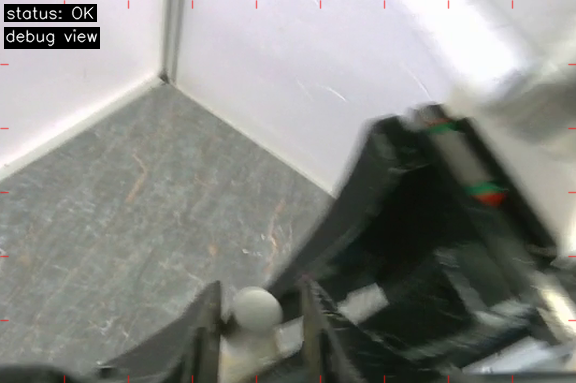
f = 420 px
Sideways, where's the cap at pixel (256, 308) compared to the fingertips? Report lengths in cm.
0.3 centimetres left
